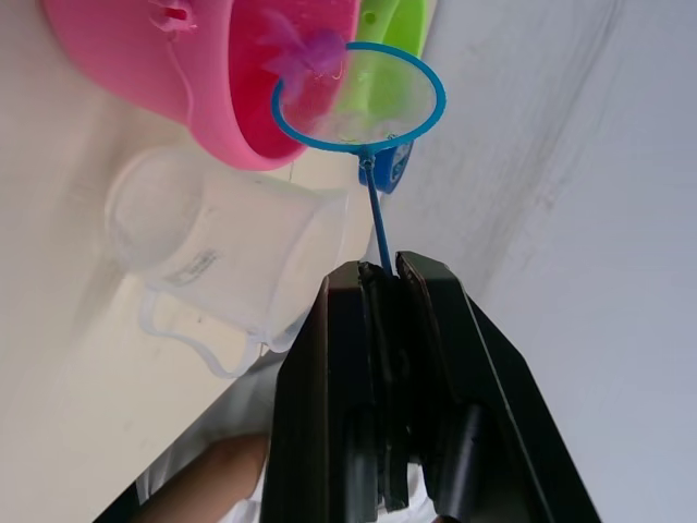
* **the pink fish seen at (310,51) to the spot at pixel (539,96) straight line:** 64 cm
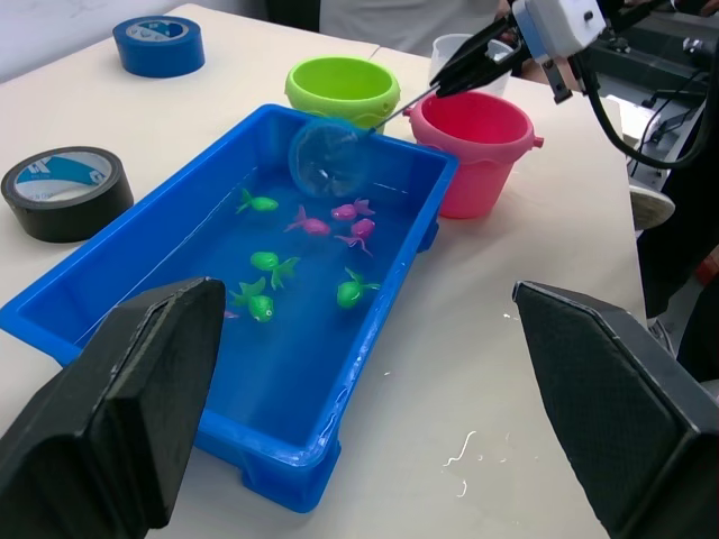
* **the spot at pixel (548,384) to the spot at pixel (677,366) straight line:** 3 cm
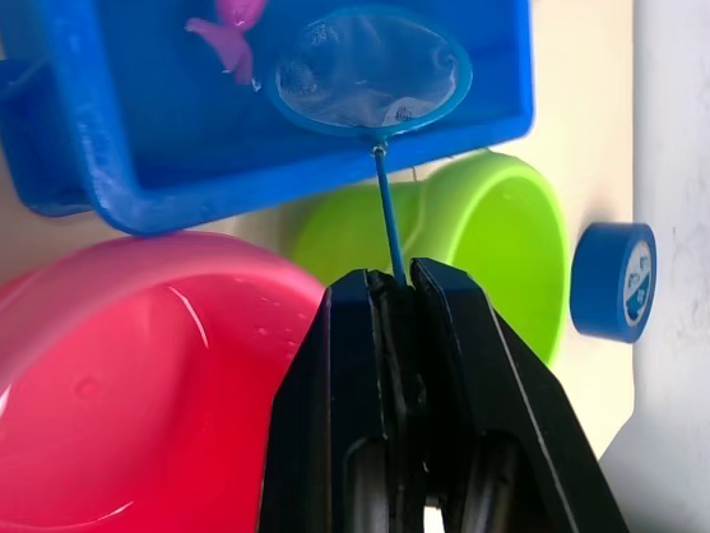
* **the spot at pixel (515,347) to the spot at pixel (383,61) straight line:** 15 cm
